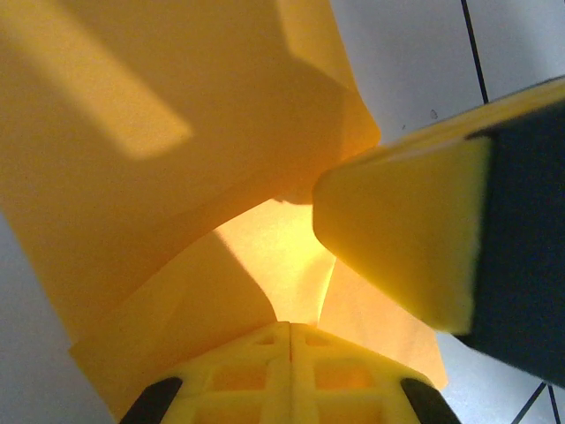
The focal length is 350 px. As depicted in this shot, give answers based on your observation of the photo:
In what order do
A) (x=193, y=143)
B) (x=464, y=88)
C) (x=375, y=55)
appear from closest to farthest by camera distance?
(x=193, y=143)
(x=375, y=55)
(x=464, y=88)

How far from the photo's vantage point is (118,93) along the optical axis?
7.6 centimetres

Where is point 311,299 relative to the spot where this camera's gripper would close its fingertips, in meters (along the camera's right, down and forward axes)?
(0.007, -0.009, 0.007)

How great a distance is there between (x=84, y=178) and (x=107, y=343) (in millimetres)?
35

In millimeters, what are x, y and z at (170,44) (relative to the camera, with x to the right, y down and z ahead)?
(-26, -40, 82)

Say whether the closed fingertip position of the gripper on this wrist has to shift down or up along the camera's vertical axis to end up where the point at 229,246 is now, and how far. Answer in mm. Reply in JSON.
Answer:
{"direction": "up", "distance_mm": 26}

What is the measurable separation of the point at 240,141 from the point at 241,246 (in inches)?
1.07

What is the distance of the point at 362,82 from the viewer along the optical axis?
0.371ft

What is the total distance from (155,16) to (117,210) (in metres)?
0.046

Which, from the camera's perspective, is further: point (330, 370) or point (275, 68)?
point (275, 68)

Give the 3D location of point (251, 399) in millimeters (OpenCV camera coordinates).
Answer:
(-5, 31, 59)

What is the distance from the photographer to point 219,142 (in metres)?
0.088

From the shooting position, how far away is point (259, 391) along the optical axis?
0.198ft

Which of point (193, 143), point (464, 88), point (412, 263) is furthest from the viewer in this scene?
point (464, 88)

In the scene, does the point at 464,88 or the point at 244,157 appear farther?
the point at 464,88

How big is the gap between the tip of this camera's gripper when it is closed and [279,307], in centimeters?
0.9

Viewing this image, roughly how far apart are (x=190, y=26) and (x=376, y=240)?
67 mm

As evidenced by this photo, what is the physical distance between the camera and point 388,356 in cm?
11.7

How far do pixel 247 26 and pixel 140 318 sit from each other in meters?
0.078

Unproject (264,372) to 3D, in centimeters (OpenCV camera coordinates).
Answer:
(-0.3, 3.2, 7.0)

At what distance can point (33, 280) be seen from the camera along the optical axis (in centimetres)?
6.8

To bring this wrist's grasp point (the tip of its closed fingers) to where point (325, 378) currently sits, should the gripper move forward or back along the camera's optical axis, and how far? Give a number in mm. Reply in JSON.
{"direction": "back", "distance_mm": 21}

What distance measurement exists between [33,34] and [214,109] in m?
0.039

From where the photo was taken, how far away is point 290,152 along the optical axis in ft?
0.323

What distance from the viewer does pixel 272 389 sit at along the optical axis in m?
0.061

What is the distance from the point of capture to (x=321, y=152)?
0.104 meters

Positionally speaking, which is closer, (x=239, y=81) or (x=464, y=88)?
(x=239, y=81)
